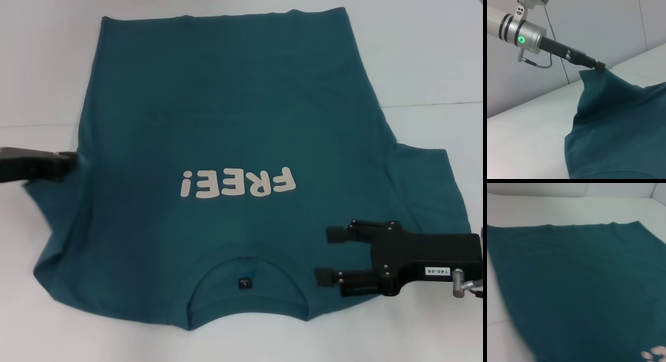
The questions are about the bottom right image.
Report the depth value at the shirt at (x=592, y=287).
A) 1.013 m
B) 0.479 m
B
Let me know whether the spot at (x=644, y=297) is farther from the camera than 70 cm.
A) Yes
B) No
B
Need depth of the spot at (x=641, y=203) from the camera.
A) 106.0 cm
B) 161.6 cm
A
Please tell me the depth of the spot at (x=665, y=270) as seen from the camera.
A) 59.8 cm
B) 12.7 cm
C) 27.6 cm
A
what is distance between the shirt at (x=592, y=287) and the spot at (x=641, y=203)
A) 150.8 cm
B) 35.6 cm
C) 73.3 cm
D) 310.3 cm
C
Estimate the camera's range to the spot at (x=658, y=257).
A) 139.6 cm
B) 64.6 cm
B
